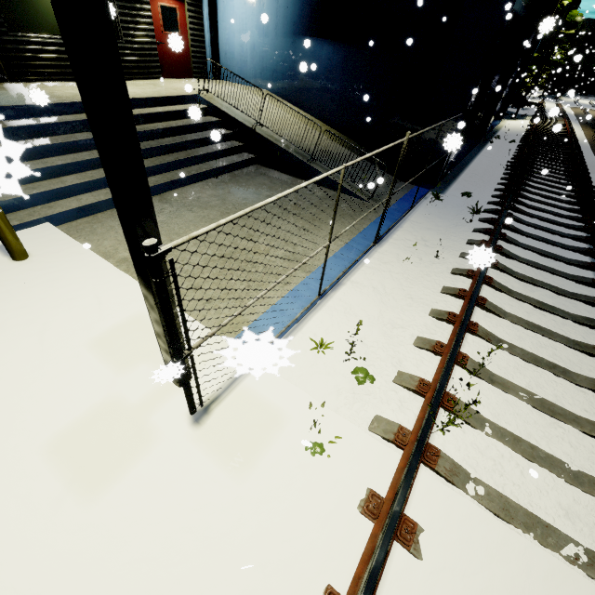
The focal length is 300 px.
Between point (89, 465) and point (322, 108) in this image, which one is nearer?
point (89, 465)

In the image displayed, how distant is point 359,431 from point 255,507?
122 cm

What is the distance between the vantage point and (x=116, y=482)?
2.56 metres

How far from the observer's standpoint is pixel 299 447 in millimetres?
2936

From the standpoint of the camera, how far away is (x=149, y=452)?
2768 mm

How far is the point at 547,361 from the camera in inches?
166

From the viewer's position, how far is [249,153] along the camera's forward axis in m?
9.51

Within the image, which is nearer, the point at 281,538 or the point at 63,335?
the point at 281,538

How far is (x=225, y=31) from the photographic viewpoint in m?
11.6

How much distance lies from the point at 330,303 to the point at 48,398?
369 cm

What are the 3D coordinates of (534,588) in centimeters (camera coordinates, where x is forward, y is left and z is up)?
(232, -184, -227)

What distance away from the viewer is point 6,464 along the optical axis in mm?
2582

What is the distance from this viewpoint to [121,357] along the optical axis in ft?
11.5

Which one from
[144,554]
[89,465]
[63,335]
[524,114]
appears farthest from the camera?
[524,114]

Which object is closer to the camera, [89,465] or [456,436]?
[89,465]

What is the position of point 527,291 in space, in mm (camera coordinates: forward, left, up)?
(5551, -4293, 113)

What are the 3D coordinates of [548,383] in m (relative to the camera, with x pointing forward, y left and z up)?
(3.95, -3.34, -1.14)

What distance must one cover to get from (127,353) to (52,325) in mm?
1119

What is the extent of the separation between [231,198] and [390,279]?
442 cm

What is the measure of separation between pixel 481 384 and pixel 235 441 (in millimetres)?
3099

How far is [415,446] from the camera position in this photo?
9.44ft

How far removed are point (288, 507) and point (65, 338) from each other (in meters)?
3.23

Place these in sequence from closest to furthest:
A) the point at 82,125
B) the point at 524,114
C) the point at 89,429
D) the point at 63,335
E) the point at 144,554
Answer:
the point at 144,554 → the point at 89,429 → the point at 63,335 → the point at 82,125 → the point at 524,114
